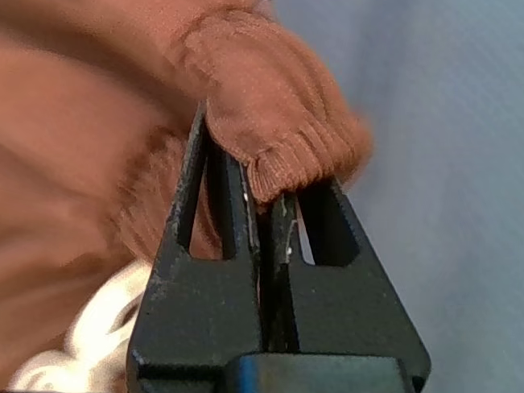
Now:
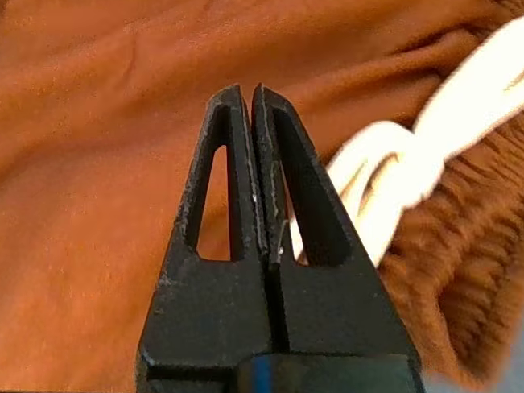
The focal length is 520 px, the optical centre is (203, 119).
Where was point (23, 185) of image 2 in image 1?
out of view
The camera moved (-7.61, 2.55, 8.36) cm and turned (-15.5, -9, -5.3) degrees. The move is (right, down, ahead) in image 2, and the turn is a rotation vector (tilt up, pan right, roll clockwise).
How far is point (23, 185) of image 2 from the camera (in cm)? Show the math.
Same point in image 1: out of view, so can't triangulate
Depth ~ 21.2 cm
